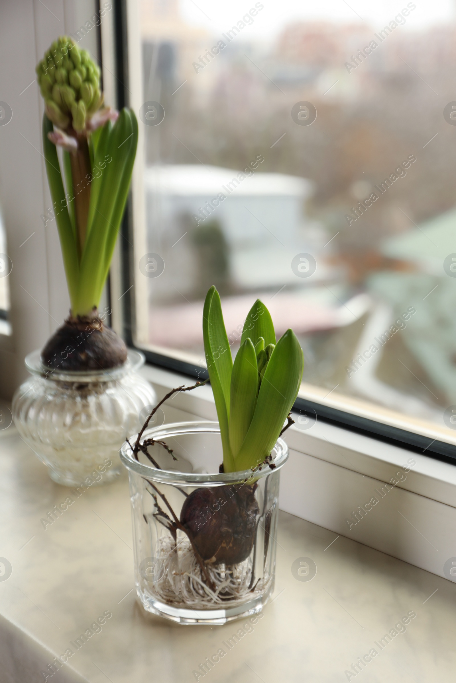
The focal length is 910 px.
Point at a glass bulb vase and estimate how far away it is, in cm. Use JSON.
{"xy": [201, 526], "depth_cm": 50.2}
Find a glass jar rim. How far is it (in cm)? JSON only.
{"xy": [198, 477], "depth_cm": 49.8}
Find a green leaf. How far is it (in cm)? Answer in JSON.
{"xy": [105, 214], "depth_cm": 63.2}
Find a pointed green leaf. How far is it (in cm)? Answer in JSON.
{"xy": [61, 212], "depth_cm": 63.9}
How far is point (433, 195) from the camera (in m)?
0.603
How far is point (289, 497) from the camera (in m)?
0.636
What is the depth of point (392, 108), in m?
0.616
